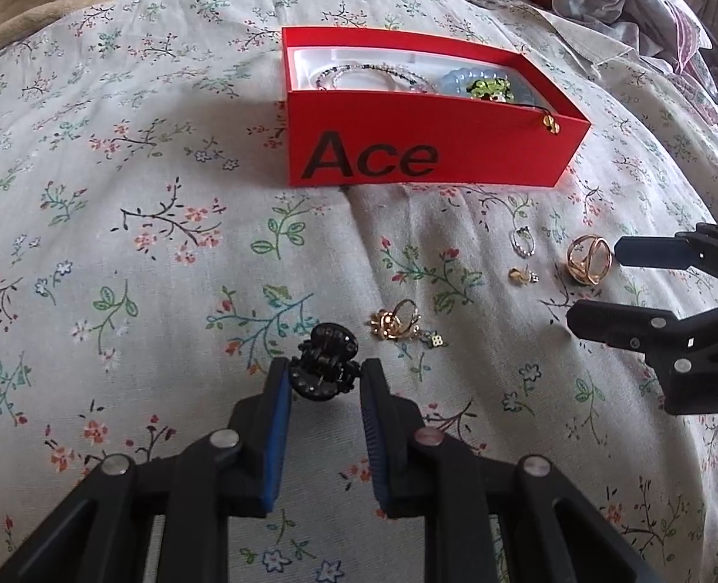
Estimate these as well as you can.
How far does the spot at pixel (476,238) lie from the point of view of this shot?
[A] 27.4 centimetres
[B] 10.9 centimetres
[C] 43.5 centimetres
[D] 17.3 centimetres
D
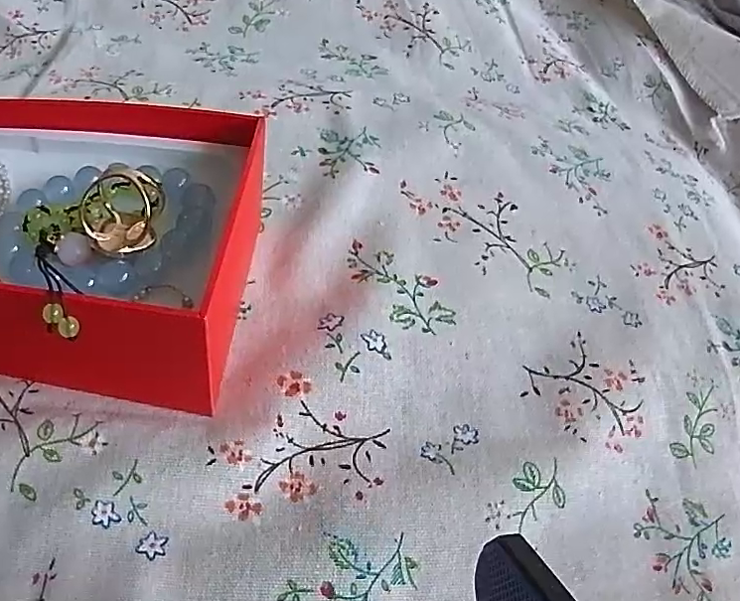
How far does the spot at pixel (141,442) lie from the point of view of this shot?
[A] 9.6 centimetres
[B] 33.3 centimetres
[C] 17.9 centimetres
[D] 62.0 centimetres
C
